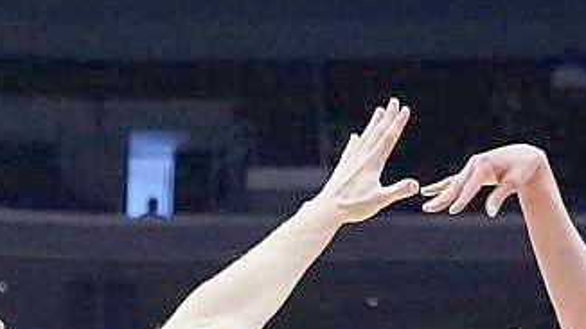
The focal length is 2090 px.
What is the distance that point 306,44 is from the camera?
19312 mm

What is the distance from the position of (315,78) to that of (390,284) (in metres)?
2.17

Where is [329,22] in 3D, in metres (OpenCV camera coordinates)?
(0.34, -1.31, 19.29)

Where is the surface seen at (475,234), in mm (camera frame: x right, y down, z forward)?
(1619, 622, 18482)

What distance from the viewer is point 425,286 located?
1966cm

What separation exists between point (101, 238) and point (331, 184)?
15.0 meters

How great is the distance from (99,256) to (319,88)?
2452 mm

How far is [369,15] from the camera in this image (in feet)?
63.4

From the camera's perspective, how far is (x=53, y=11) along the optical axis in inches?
766

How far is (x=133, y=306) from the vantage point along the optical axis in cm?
1947

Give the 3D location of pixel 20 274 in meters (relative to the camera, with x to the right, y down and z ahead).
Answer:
(-2.48, 1.00, 19.13)

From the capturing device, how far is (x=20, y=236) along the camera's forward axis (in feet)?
60.3

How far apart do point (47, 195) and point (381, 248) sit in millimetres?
3011

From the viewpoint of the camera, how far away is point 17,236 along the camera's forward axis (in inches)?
723

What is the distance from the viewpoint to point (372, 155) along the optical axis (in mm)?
3608

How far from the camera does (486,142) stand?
18013 mm

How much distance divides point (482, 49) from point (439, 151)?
155 centimetres

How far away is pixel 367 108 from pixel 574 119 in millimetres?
1860
